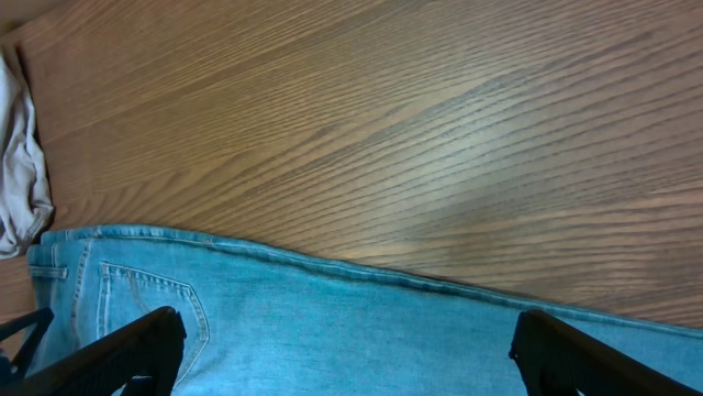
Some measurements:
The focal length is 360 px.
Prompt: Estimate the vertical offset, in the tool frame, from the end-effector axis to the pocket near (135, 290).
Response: 18.9 centimetres down.

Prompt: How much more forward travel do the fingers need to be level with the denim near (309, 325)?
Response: 19.3 centimetres.

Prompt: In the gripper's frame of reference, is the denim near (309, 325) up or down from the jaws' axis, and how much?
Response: 18.8 centimetres down.

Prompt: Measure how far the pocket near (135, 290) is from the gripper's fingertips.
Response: 39.0 centimetres.

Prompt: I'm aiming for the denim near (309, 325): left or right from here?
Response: Left.

